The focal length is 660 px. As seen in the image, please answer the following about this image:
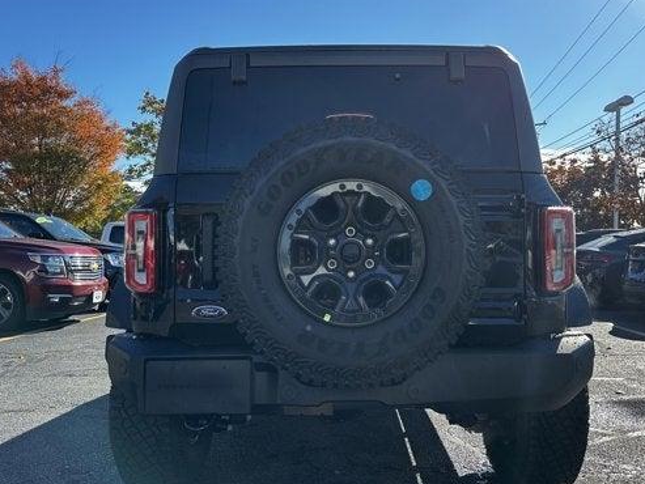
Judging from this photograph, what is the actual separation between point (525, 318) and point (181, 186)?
1559 mm

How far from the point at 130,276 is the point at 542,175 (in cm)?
184

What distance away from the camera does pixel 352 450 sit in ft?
13.2

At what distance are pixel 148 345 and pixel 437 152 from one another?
1404mm

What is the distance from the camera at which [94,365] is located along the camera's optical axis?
21.8 ft

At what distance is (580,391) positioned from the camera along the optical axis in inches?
112

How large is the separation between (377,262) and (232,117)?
101 centimetres

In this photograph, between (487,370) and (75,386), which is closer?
(487,370)

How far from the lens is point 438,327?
7.95 feet

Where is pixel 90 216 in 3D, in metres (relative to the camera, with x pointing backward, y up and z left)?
(-24.26, 0.92, 8.43)

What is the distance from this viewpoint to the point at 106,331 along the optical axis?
9.06 meters

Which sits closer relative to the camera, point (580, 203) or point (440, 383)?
point (440, 383)

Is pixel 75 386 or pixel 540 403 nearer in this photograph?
pixel 540 403

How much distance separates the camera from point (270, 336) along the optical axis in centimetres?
244

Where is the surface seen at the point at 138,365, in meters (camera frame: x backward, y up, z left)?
(-2.60, -0.49, 0.73)

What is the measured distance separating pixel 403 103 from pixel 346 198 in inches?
29.0

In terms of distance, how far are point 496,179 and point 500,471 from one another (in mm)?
1603

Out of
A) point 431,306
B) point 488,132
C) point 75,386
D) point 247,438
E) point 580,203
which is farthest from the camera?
point 580,203

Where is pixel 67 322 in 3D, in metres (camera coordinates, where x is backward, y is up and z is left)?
(-10.10, -1.23, 3.88)

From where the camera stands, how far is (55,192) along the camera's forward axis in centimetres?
2326

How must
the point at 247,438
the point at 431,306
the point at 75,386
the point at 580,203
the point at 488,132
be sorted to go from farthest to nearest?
the point at 580,203
the point at 75,386
the point at 247,438
the point at 488,132
the point at 431,306

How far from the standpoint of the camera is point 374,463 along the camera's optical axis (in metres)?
3.79

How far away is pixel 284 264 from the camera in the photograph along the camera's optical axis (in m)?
2.51
